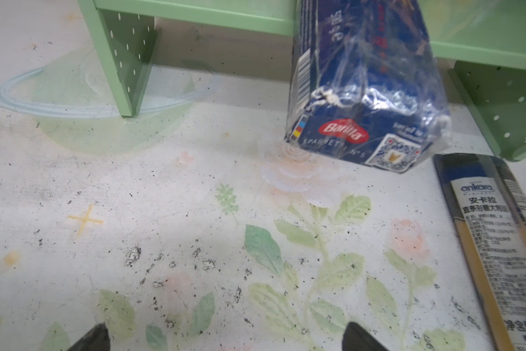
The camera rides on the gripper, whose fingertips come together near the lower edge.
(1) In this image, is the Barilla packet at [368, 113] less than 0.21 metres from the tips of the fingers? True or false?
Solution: true
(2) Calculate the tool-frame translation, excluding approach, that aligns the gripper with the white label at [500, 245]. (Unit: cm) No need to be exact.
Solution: Go 27 centimetres right and 5 centimetres down.
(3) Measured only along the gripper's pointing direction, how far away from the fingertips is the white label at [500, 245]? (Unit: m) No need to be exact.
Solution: It's 0.13 metres.
